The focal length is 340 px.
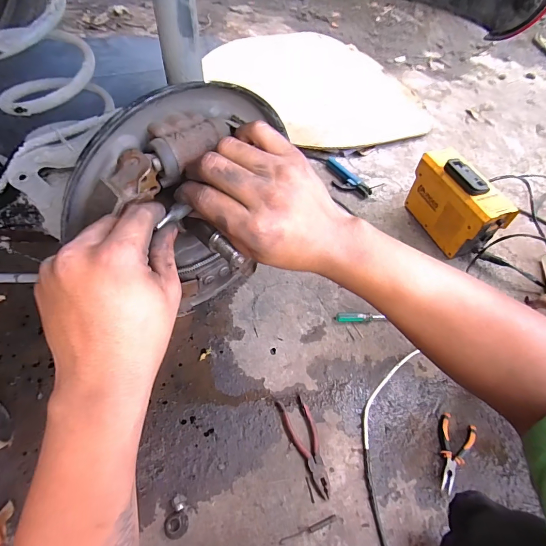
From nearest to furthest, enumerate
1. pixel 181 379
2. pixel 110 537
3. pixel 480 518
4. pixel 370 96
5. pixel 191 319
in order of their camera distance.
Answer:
pixel 110 537, pixel 480 518, pixel 181 379, pixel 191 319, pixel 370 96

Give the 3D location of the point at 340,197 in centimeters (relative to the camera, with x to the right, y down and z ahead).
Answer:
(22.2, -24.6, 114.8)

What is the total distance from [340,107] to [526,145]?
2.429ft

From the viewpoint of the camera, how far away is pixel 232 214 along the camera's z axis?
0.237 m

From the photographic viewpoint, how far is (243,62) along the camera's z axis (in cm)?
156.7

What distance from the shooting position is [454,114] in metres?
1.418

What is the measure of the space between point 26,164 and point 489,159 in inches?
58.18

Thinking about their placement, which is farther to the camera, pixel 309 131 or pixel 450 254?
pixel 309 131

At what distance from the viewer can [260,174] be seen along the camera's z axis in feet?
0.798

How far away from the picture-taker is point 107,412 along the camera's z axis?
195 millimetres

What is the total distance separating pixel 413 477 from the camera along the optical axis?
0.637m

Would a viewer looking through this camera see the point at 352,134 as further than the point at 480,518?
Yes

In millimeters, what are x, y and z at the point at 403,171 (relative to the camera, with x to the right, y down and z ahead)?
(459, -353, 1222)

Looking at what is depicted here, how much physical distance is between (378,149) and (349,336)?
0.792m

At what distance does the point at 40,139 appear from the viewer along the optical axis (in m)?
0.286

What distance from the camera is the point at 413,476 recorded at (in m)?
0.638

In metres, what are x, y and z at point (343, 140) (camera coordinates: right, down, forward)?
(0.259, -0.482, 1.292)

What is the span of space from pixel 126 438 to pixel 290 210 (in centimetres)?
18.1

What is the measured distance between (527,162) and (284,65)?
3.542ft

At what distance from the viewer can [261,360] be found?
779 millimetres

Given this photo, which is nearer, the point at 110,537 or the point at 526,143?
the point at 110,537

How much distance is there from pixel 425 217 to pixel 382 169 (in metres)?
0.288

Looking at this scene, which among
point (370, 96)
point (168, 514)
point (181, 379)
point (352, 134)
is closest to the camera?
point (168, 514)
